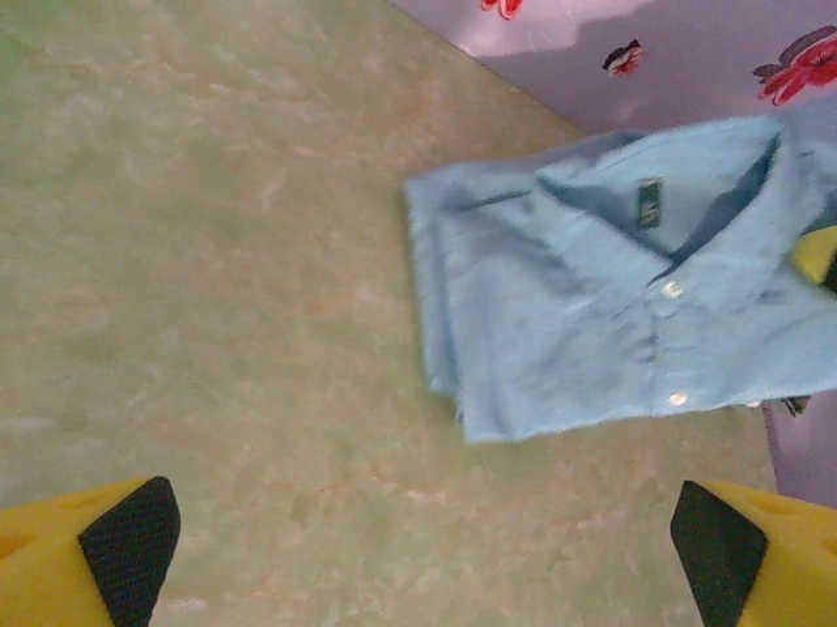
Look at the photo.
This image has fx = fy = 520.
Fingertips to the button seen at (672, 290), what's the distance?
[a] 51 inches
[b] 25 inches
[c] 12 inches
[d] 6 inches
[c] 12 inches
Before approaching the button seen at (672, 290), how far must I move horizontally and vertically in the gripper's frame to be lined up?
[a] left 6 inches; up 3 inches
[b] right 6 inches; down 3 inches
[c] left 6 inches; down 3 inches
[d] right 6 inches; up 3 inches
[b] right 6 inches; down 3 inches
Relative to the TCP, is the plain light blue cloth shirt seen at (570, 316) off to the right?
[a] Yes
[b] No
[a] Yes
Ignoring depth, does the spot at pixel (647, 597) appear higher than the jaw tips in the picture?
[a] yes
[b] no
[b] no
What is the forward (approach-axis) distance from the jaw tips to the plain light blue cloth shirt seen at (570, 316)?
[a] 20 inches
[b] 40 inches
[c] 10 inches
[c] 10 inches
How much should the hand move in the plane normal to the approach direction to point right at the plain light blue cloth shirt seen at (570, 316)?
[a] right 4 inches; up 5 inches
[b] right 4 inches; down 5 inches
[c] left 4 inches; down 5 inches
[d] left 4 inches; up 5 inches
[b] right 4 inches; down 5 inches
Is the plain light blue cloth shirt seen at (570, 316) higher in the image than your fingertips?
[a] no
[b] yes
[b] yes
